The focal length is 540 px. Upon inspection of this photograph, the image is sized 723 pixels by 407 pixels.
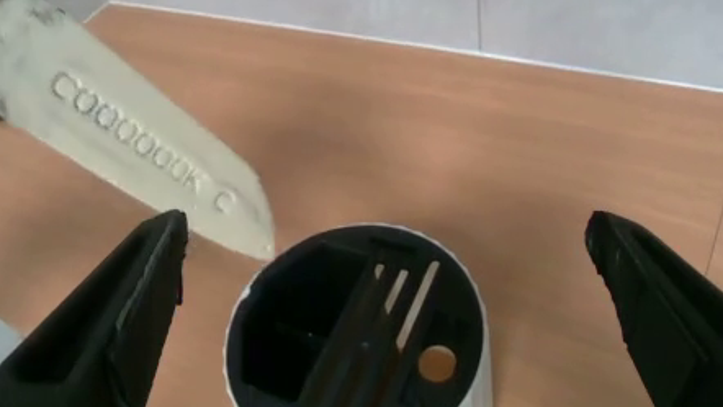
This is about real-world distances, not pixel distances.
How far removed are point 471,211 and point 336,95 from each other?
296mm

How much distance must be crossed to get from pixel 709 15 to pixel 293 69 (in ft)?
1.771

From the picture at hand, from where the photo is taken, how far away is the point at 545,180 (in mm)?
616

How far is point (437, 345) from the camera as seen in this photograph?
0.284m

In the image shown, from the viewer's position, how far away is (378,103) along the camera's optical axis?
2.526 feet

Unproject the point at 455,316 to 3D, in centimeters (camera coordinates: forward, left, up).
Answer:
(29.2, -5.1, -6.2)

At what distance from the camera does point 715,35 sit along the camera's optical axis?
571mm

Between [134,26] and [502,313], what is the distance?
2.939 feet

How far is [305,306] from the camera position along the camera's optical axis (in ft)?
1.055

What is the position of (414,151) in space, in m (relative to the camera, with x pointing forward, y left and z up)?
(0.693, -0.067, 0.065)

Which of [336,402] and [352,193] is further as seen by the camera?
[352,193]

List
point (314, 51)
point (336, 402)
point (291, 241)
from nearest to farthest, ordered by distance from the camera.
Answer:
point (336, 402)
point (291, 241)
point (314, 51)

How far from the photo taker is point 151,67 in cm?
95.0

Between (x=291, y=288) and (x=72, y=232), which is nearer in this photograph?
(x=291, y=288)

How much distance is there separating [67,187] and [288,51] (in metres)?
0.397

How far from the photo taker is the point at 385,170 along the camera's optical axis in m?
0.680

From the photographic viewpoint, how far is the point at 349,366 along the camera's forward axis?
28.5cm

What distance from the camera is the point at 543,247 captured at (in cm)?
55.1

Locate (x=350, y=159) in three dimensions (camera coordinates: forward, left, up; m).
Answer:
(0.707, 0.015, 0.056)

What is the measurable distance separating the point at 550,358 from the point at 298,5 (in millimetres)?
642

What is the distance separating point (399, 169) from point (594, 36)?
271mm

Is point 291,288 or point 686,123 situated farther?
point 686,123

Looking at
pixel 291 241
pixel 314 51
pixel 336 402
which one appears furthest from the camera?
pixel 314 51
